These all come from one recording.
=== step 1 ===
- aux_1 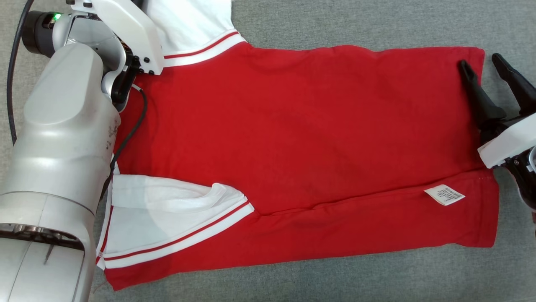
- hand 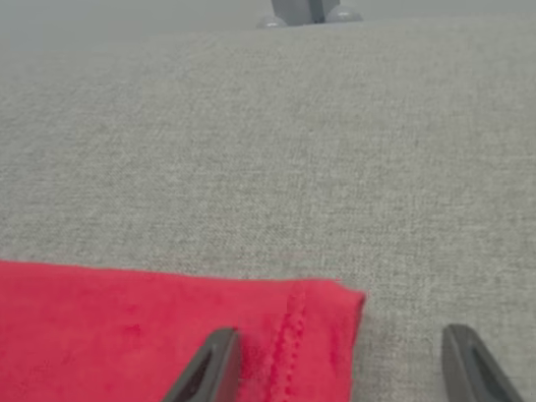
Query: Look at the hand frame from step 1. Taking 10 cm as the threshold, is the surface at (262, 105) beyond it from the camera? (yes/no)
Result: Yes.
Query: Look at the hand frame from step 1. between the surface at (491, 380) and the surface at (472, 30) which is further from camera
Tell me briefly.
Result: The surface at (472, 30), by depth.
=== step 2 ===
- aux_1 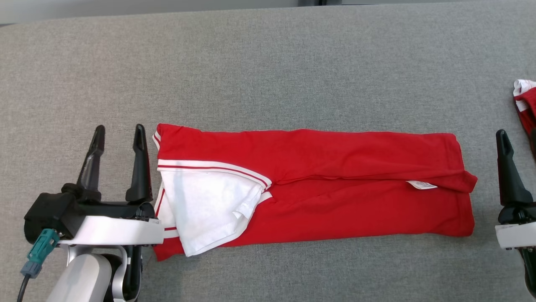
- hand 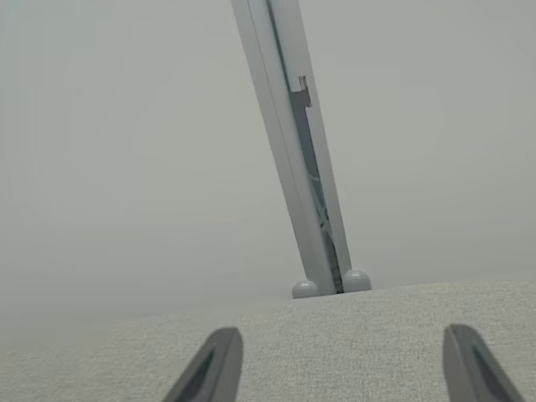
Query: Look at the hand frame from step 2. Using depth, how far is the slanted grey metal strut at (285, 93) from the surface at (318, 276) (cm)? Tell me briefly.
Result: I get 24.9 cm.
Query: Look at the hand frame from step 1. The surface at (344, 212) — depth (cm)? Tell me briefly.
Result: Roughly 14.5 cm from the viewpoint.
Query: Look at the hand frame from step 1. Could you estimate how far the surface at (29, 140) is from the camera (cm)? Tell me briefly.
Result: It's about 21.2 cm away.
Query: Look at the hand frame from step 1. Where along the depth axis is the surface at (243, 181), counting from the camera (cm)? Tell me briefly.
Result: Roughly 16.5 cm.
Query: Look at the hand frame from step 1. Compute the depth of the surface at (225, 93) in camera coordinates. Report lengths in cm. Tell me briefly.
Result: Close to 21.0 cm.
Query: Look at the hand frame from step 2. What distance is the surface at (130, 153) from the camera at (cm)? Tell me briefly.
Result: Roughly 73.0 cm from the viewpoint.
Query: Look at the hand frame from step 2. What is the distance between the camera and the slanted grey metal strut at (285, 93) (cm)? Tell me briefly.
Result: 66.6 cm or so.
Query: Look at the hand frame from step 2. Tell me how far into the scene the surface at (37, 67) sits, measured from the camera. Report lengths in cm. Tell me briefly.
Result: About 72.9 cm.
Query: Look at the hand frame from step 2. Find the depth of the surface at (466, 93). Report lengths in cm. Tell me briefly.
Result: I'd estimate 60.0 cm.
